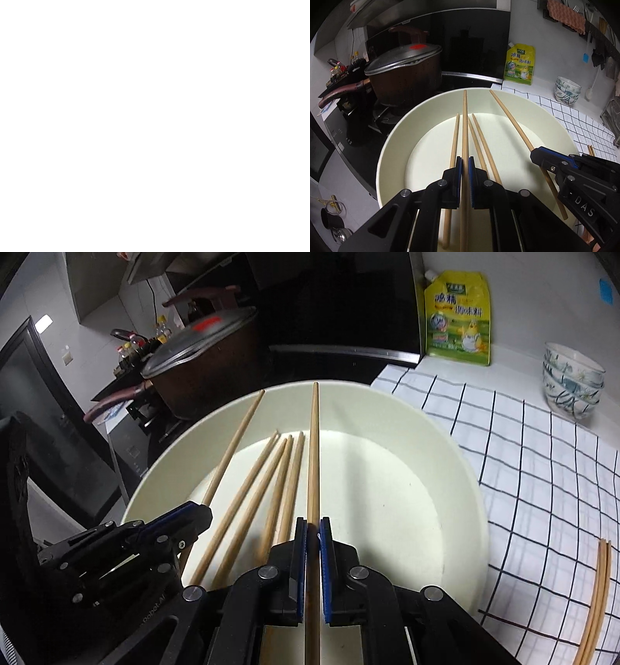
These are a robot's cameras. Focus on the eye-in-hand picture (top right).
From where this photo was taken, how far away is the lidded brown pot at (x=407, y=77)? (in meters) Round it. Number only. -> 0.18
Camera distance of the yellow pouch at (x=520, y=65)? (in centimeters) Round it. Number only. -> 40
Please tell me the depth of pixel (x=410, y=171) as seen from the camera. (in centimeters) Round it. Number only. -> 16
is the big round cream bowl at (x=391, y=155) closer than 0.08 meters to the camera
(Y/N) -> N
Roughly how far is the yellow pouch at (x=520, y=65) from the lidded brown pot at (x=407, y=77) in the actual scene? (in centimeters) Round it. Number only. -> 43
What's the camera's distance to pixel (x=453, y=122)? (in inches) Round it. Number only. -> 9
